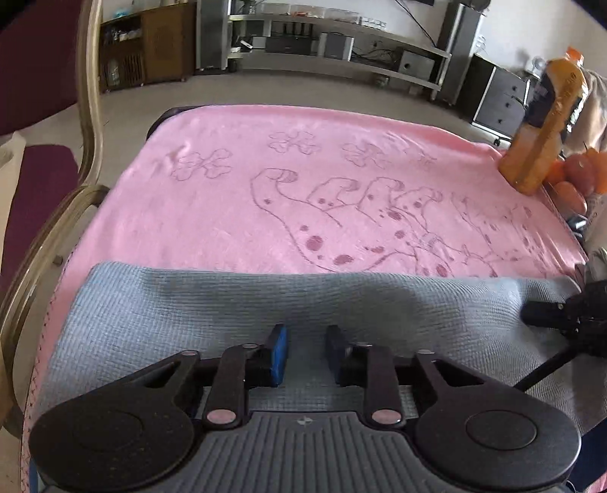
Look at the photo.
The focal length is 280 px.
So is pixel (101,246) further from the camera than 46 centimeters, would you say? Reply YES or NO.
NO

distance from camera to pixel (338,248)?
23.2 centimeters

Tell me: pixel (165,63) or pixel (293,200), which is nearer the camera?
pixel (293,200)

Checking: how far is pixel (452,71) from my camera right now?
160.9 centimeters

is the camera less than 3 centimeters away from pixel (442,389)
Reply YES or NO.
NO

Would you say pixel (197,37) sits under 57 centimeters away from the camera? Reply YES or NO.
NO

